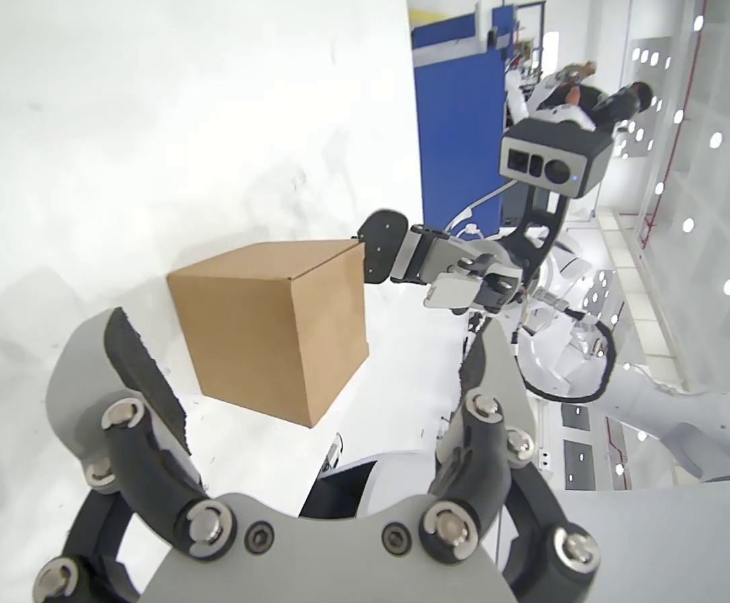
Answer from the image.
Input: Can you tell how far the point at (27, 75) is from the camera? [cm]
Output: 9.7 cm
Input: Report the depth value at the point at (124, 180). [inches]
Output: 5.3 in
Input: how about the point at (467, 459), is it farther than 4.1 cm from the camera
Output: yes
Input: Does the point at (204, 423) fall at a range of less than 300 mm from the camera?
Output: yes
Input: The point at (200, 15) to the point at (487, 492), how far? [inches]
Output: 9.8 in
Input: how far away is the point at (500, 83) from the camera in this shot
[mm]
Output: 954 mm
